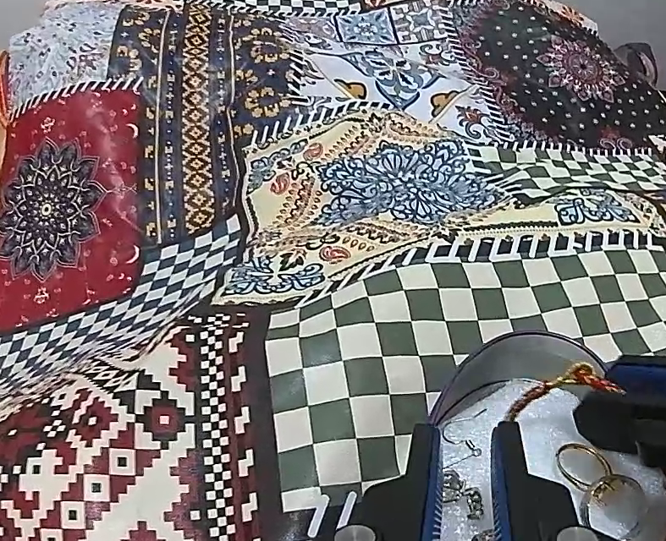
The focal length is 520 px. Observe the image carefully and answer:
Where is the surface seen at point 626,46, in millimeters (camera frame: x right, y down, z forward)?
(867, -735, 1331)

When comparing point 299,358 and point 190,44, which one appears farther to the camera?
point 190,44

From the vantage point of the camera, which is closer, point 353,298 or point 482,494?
point 482,494

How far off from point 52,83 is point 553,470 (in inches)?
19.72

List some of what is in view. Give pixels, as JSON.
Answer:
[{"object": "red-and-gold braided bracelet", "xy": [554, 386]}]

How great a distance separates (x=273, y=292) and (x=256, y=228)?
5.51 inches

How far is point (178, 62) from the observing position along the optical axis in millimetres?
455

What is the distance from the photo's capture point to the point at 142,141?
0.426 metres

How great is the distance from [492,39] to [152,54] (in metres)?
0.385

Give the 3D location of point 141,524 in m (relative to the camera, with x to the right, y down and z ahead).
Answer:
(-0.071, 0.083, 0.156)

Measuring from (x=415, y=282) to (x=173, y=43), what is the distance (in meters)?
0.388

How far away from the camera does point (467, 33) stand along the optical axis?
57.1 centimetres

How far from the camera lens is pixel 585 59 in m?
0.535

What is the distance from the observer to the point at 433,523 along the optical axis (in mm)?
81

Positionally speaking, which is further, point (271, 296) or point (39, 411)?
point (271, 296)

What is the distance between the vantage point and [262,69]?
457mm

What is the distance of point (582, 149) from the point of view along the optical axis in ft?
1.562

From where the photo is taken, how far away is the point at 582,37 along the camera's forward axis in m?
0.587
